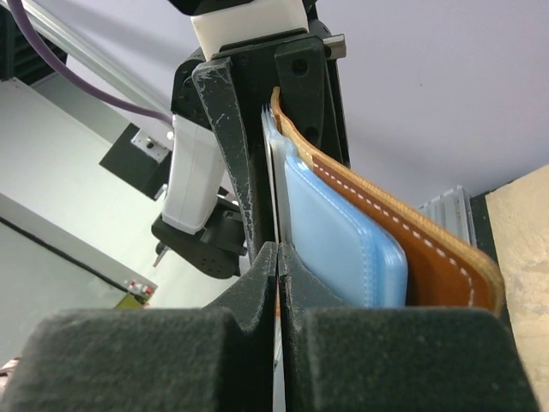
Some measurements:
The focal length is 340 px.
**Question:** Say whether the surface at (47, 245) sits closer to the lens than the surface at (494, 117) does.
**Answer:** No

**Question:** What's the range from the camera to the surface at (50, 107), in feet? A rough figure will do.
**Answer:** 9 ft

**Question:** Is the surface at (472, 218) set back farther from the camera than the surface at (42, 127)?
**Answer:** No

